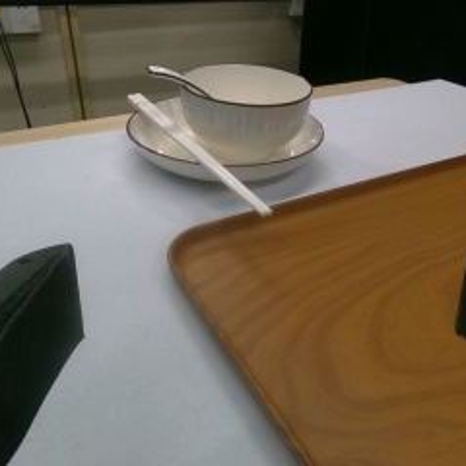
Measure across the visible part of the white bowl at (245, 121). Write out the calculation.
Physical size ~ 10.1 cm
Edge pixels: (185, 113), (307, 113)
Size in pixels = 307 - 185 = 122 px
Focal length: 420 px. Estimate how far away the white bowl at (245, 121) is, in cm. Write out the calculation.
Depth = focal length * physical size / size in pixels = 420 * 10.1 / 122 = 34.8 cm
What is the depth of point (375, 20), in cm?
136.4
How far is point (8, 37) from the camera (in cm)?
124.7
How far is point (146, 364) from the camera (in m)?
0.205
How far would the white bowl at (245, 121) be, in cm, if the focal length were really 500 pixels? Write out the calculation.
Depth = focal length * physical size / size in pixels = 500 * 10.1 / 122 = 41.4 cm
